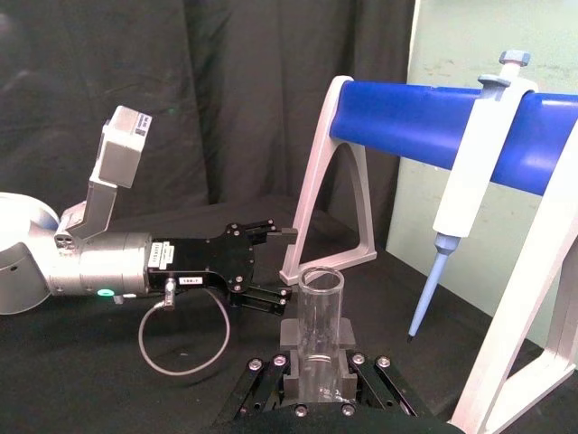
Which would the camera see as farther away: the spot at 179,75 or the spot at 280,296?
spot at 179,75
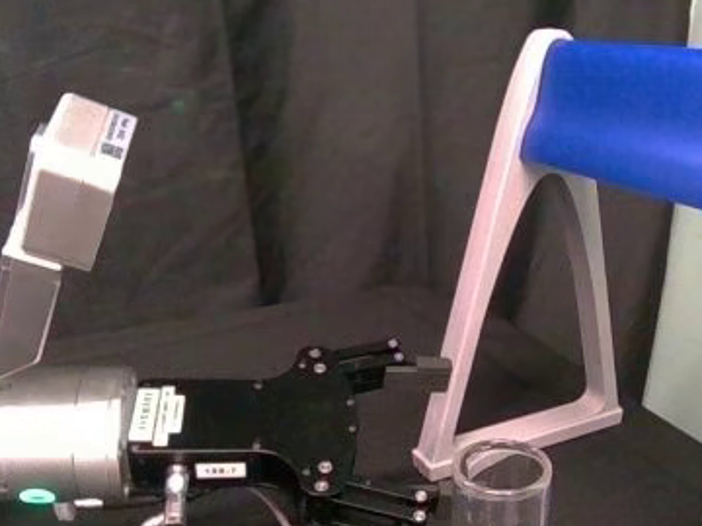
Which would the camera see as farther away: the spot at 209,291 or the spot at 336,470?
spot at 209,291
